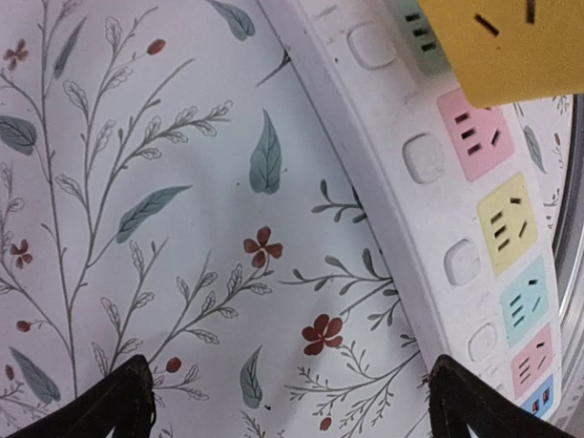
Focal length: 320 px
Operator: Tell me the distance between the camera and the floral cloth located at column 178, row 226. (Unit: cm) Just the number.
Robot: 11.6
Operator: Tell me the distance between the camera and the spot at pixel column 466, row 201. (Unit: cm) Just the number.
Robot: 10.8
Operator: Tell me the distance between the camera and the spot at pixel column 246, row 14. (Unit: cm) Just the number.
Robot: 11.5
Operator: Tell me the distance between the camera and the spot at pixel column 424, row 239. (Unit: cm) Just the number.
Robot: 10.5
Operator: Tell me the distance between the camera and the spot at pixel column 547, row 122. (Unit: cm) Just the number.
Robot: 15.5
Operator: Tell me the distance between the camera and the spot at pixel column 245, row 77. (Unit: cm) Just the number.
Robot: 11.7
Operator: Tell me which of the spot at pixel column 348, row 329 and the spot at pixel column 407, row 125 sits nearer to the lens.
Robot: spot at pixel column 407, row 125
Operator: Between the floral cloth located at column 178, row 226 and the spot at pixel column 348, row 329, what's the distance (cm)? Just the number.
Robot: 8.2
